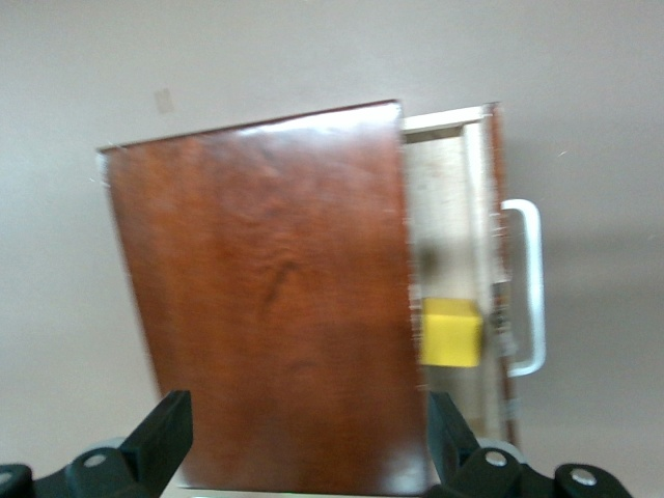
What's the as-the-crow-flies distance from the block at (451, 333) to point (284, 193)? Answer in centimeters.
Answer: They're about 19.1 cm apart.
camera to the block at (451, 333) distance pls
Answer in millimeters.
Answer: Roughly 359 mm from the viewpoint.
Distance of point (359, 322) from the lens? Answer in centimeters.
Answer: Looks like 33.4 cm.
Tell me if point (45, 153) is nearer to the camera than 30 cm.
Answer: no
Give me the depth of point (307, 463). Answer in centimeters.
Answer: 37.7 cm from the camera.
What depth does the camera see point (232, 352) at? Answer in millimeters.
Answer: About 364 mm from the camera.
